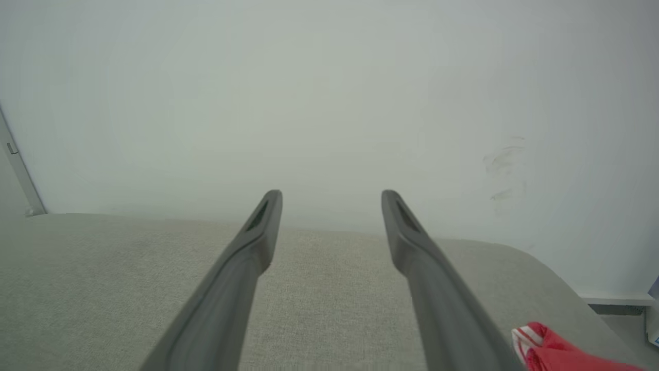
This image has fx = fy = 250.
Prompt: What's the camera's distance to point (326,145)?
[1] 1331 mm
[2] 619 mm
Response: [2] 619 mm

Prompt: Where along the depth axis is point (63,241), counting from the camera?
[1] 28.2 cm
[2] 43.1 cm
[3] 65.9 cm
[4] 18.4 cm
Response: [2] 43.1 cm

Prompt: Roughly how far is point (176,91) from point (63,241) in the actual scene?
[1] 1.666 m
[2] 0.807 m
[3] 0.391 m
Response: [3] 0.391 m

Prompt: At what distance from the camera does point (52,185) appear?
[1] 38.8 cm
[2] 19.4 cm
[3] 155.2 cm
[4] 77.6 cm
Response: [4] 77.6 cm

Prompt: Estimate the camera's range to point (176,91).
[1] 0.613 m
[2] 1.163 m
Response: [1] 0.613 m

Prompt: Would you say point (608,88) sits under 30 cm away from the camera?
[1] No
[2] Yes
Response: [1] No

